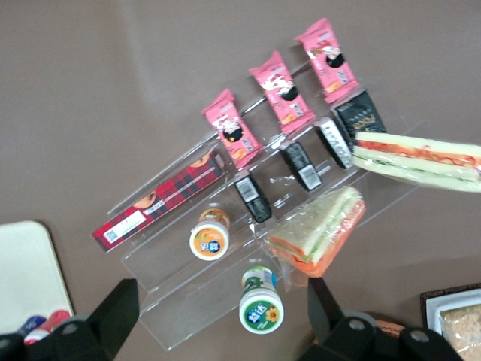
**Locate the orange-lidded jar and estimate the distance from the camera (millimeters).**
(209,241), 406 millimetres

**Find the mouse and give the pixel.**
I can't see the mouse here.

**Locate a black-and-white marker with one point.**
I don't see the black-and-white marker anywhere in the frame.

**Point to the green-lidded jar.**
(261,308)

